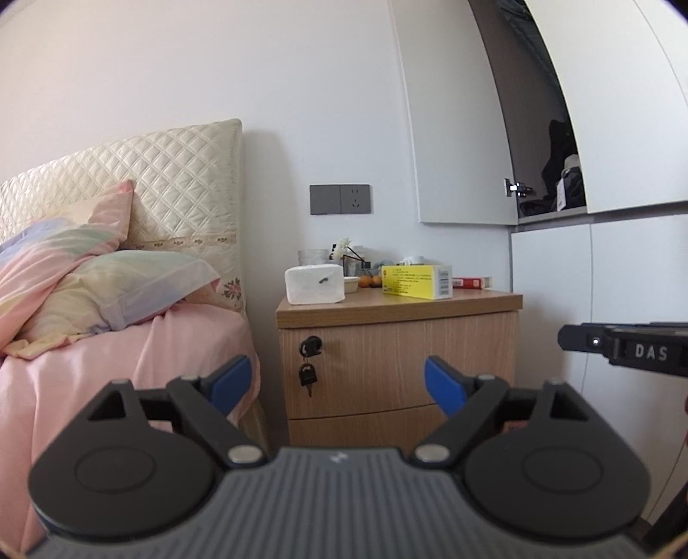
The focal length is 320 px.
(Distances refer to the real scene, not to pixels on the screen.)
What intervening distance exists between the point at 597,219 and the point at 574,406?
758mm

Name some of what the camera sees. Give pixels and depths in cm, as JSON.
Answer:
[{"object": "red box", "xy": [471, 282], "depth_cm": 61.3}, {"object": "key", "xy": [308, 376], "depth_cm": 42.1}, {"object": "white tissue pack", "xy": [315, 284], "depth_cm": 48.2}, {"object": "bed", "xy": [129, 353], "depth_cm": 28.8}, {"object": "wooden nightstand", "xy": [397, 344], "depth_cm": 45.9}, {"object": "yellow box", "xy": [416, 282], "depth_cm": 50.8}]

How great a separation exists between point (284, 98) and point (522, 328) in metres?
1.03

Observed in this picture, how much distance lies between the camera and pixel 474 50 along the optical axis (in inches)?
33.87

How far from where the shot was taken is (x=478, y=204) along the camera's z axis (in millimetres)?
902

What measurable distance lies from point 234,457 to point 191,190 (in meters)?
0.78

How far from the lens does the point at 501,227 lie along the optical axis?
0.94 meters

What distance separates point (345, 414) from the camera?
0.46 meters

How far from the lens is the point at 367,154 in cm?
87.9

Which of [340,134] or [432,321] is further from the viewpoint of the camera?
[340,134]

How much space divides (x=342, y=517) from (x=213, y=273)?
59.9cm

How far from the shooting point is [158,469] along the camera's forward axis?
1.89 inches

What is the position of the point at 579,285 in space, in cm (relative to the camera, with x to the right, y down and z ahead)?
(59.6, -0.2, 63.7)

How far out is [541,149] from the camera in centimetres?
90.2

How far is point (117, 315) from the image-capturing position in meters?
0.37

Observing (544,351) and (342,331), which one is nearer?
(342,331)

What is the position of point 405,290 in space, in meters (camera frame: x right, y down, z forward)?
(0.109, 0.007, 0.539)

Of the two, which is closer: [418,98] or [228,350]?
[228,350]
